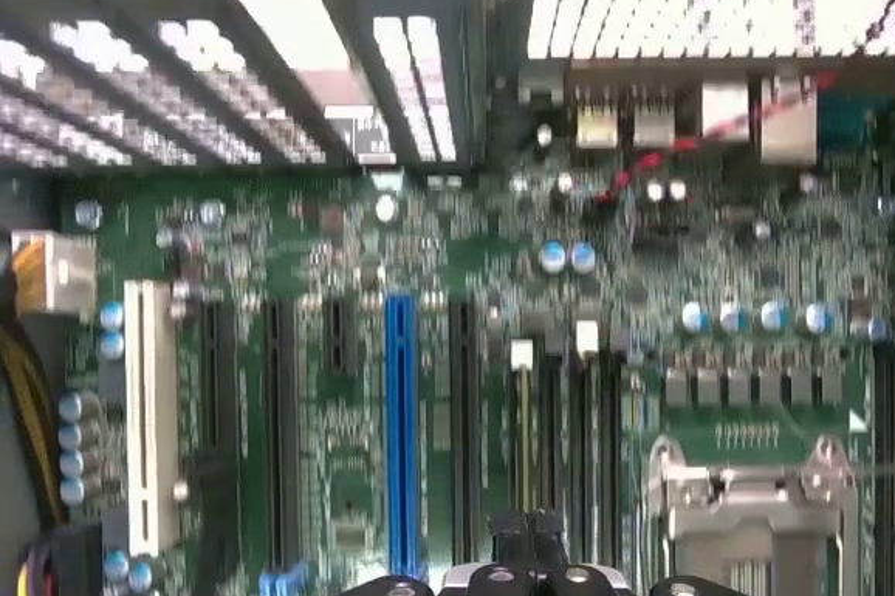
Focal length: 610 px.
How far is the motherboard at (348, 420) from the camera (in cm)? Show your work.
Physical size: about 27.2 cm
Opposite edges: (60, 437), (870, 391)
Size in the image = sqrt((870 - 60)^2 + (437 - 391)^2) = 811 px
Depth = focal length * physical size / size in the image = 610 * 27.2 / 811 = 20.5 cm
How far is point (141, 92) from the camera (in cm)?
13.9
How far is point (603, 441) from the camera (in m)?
0.20
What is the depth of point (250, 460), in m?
0.20
